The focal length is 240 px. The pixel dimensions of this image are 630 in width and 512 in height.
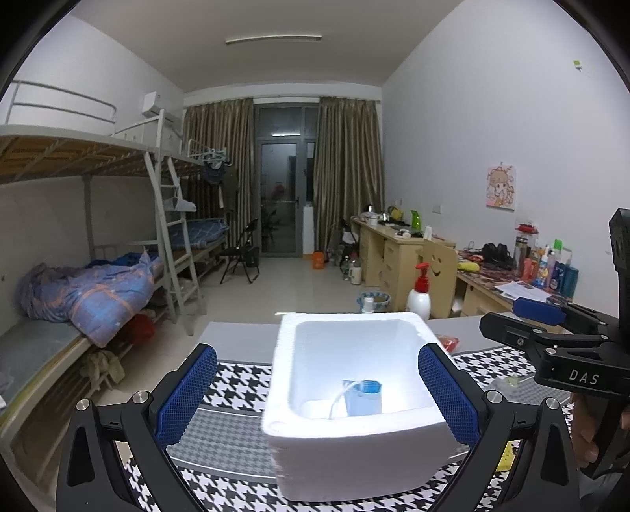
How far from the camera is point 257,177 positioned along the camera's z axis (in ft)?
11.981

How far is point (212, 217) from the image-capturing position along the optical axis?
11.934 ft

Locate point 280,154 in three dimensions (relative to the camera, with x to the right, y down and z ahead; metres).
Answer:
(-0.605, -1.977, 3.642)

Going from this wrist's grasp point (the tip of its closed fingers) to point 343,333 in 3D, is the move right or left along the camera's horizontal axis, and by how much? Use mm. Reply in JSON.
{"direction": "right", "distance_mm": 32}

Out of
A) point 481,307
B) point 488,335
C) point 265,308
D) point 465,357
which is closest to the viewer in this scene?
point 488,335

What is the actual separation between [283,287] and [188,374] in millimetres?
2782

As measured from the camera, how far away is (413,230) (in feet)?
7.937

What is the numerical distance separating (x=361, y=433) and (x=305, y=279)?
299.4 centimetres

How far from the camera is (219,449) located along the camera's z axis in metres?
0.244

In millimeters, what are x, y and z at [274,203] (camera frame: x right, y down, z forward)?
(-713, -1175, 3878)

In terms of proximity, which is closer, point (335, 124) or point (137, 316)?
point (137, 316)

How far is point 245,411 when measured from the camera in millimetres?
321

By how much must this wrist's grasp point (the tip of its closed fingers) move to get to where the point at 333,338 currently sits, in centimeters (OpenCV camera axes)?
(1.9, 4.2, 15.2)

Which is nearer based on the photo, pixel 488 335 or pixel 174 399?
pixel 174 399

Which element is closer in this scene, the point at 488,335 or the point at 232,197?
the point at 488,335

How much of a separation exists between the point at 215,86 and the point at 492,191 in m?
4.352

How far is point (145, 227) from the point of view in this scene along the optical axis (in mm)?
2609

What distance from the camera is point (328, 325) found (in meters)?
0.280

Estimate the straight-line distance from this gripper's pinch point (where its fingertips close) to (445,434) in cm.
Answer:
13.8

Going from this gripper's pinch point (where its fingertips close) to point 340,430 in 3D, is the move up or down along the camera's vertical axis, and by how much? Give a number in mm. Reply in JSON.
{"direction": "down", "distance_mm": 70}

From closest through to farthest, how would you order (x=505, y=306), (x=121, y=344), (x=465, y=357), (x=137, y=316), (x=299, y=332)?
(x=299, y=332), (x=465, y=357), (x=505, y=306), (x=121, y=344), (x=137, y=316)

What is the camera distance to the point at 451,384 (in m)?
0.077

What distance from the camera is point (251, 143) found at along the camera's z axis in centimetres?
336.6

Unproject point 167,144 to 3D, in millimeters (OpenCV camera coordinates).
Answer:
(-2337, -2023, 2863)

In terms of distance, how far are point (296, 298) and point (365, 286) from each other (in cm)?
86.1

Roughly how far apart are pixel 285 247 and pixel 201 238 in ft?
5.072

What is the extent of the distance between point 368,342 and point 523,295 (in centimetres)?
93.9
